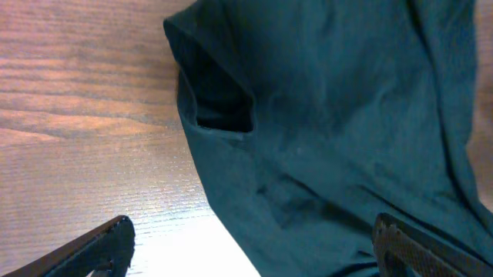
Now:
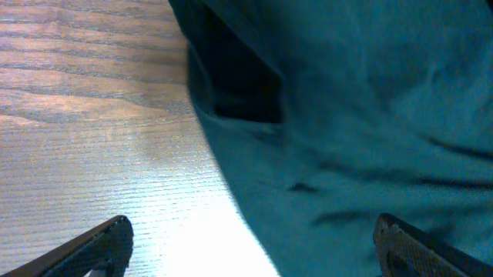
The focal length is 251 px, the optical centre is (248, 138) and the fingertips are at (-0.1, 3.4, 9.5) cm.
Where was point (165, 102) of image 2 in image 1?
[164, 120]
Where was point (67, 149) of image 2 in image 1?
[82, 160]
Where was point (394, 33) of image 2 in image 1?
[347, 66]
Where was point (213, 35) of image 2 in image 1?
[200, 64]
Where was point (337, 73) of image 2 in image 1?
[300, 95]
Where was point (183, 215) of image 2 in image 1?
[179, 216]
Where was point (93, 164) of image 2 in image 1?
[103, 172]
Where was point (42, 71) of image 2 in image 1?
[64, 96]
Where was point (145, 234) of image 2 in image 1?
[146, 233]
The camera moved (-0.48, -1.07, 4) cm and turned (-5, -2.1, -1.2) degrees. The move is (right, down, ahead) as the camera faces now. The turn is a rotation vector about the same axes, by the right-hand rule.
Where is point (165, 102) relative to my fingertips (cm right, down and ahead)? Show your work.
In image 1: (164, 120)
Lens distortion: small
With the camera's turn undone = (164, 120) rotated by (5, 2.1, 1.2) degrees = (174, 96)
Disparity in x = 174 − 165 = 9 px, too small to triangulate
Depth ≈ 18.8 cm
Right of the camera = (x − centre x) × depth ÷ focal length = (165 − 248) × 18.8 ÷ 251 = -6.2 cm
Down from the camera = (y − centre y) × depth ÷ focal length = (102 − 138) × 18.8 ÷ 251 = -2.7 cm
Offset = (right, down, depth) − fingertips = (-6.2, -2.7, 18.8) − (-0.1, 3.4, 9.5) = (-6.1, -6.1, 9.3) cm
Between the fingers? no
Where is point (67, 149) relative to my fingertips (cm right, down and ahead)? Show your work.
In image 1: (82, 160)
Lens distortion: small
With the camera's turn undone = (82, 160) rotated by (5, 2.1, 1.2) degrees = (95, 134)
Disparity in x = 95 − 67 = 28 px
Pixels from centre = 95 − 248 = -153 px
Depth = (focal length × move right − pixels from centre × move ahead) ÷ disparity = (251 × (-0.48) − (-153) × 4) ÷ 28 = (-120.48 − (-612)) ÷ 28 = 491.52 ÷ 28 = 17.6 cm
Right of the camera ≈ -12.9 cm
Down from the camera ≈ 0.8 cm
Offset = (right, down, depth) − fingertips = (-12.9, 0.8, 17.6) − (-0.1, 3.4, 9.5) = (-12.8, -2.6, 8.1) cm
Between the fingers? no
